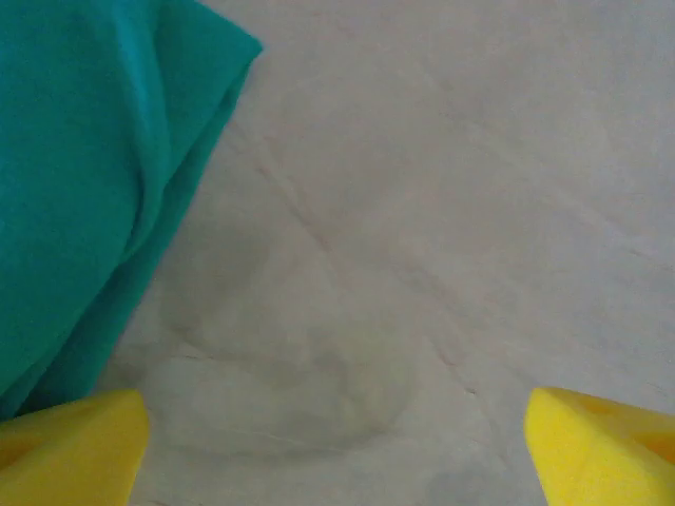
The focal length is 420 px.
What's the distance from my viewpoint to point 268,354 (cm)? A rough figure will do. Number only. 11
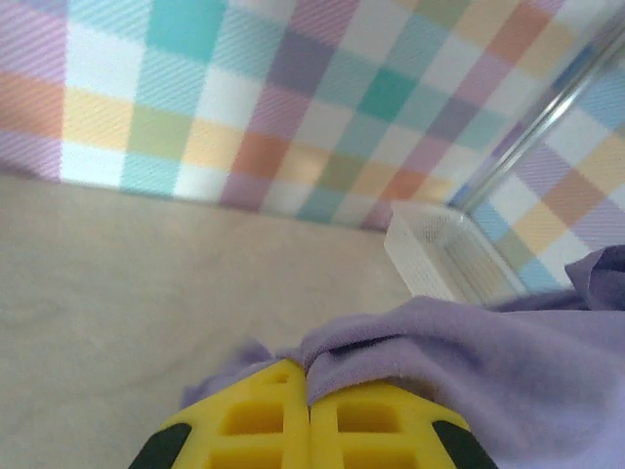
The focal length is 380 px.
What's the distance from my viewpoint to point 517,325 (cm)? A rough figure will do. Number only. 9
